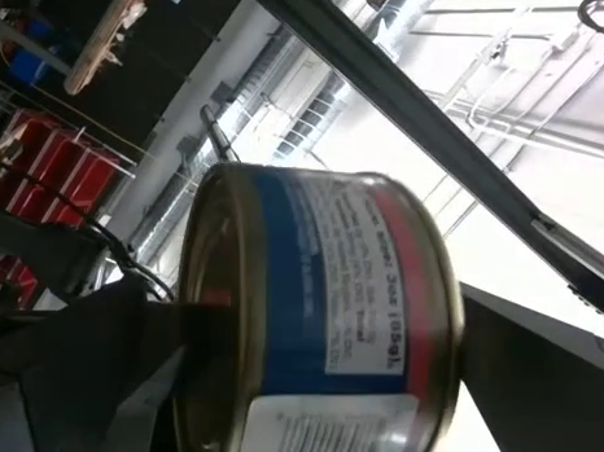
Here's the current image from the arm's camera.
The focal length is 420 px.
Operator: What distance lies between the tin near x=323, y=308 and the tips of the gripper? Round it.
Robot: 2cm
